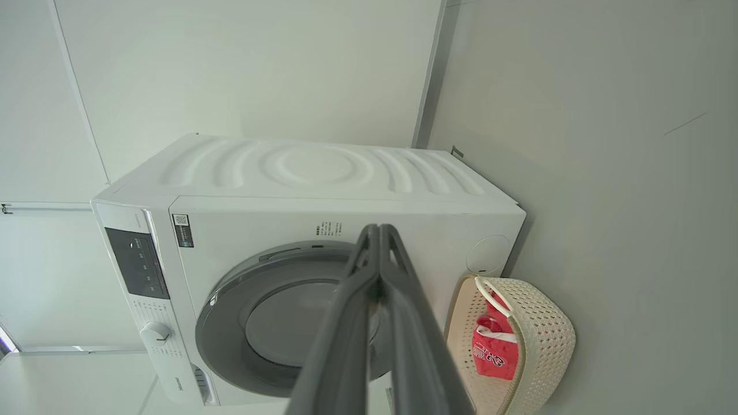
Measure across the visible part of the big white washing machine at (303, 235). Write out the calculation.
Real size ≈ 76.3 cm
Edges: (132, 313), (463, 164)
Apparent size = √((463 - 132)² + (313 - 164)²) = 363 px
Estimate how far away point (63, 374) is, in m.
1.06
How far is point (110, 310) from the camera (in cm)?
106.1
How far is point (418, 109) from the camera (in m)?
0.95
